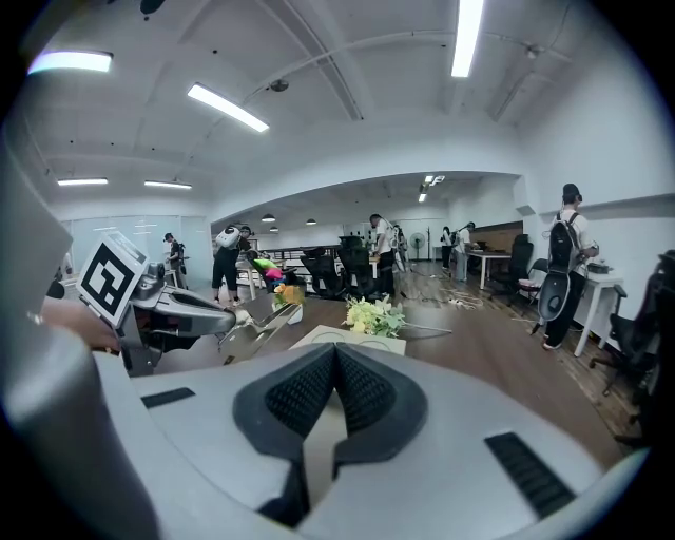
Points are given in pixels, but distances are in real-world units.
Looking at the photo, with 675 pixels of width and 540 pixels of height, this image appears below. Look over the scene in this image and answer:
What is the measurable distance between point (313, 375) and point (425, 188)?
5.367 meters

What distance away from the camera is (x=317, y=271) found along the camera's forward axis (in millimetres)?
2124

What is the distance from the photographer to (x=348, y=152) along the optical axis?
8.198ft

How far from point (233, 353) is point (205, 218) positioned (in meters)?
6.233

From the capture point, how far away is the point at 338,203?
4.616 metres

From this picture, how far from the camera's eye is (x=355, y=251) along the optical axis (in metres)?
1.916

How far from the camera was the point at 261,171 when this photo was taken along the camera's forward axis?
322.8 cm

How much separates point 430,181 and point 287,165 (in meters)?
3.738

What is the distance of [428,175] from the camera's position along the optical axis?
87.91 inches

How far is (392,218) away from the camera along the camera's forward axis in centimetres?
488.7

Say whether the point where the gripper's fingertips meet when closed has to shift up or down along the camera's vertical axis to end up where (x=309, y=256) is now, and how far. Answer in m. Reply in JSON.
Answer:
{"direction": "up", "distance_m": 0.183}

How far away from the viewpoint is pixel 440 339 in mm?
392

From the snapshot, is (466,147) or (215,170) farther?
(215,170)

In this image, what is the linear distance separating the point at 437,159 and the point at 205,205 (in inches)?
249.62

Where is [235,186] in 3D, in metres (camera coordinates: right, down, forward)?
(-2.813, -2.204, 3.616)

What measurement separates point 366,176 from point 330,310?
255.6 cm

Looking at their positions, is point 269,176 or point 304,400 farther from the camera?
point 269,176

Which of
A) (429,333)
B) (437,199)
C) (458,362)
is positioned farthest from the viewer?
(437,199)

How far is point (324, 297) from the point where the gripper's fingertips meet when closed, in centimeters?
219.2

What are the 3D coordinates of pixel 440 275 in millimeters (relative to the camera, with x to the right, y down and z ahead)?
(2866, 252, 4051)

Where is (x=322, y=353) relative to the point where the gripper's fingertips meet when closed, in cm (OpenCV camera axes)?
(-0.3, 0.1, -1.5)

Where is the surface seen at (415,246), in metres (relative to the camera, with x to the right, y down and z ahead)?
(2.451, -0.666, 4.816)

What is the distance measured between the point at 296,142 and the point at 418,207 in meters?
3.864

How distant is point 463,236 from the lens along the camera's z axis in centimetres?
317.6

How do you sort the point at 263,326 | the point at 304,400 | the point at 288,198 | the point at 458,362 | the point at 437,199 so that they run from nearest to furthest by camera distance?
1. the point at 304,400
2. the point at 263,326
3. the point at 458,362
4. the point at 288,198
5. the point at 437,199

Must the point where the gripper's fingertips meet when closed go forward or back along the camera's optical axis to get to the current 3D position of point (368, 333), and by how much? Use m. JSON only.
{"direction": "forward", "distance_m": 0.299}
